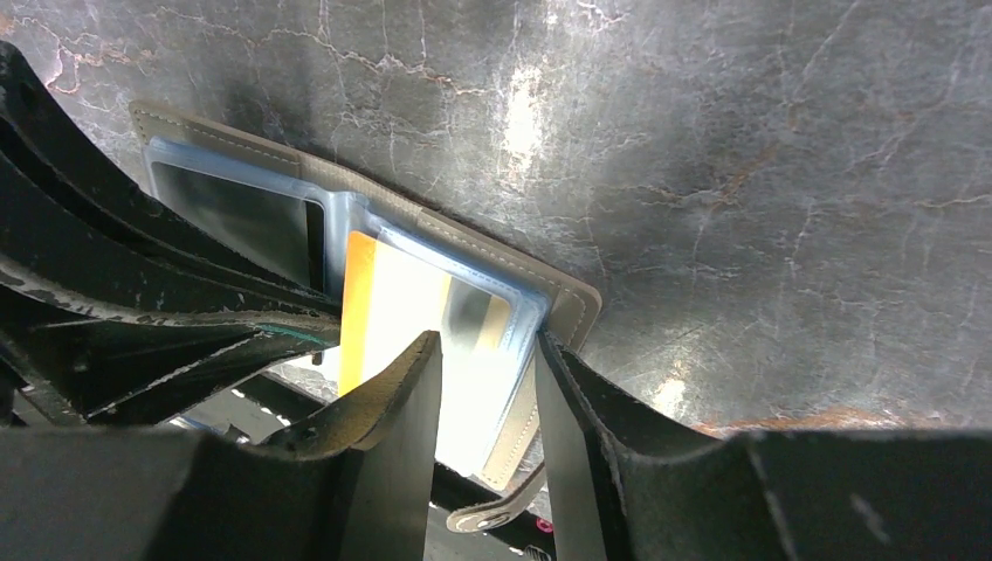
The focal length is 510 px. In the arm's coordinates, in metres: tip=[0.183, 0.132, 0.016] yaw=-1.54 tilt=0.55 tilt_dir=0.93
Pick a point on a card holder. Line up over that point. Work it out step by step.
Card holder: at (573, 309)
Going straight down, the gripper lands at: (502, 324)
Gap right in the picture: about 0.021 m
Gap up in the picture: about 0.010 m
Picture right, in the arm's axes = (cos(yaw), sin(yaw)) = (cos(-1.54), sin(-1.54)) = (0.031, -1.000)
Picture up, in the arm's axes = (-sin(yaw), cos(yaw)) = (1.000, 0.031)
Move = gap right * picture right + gap up * picture up = 0.021 * (0.031, -1.000) + 0.010 * (1.000, 0.031) = (0.011, -0.021) m
Target = tip + move = (0.183, 0.132) + (0.011, -0.021) = (0.194, 0.111) m
Length of the move = sqrt(0.011^2 + (-0.021)^2) = 0.024 m
Already lined up (within 0.02 m)? 0.024 >= 0.02, so no
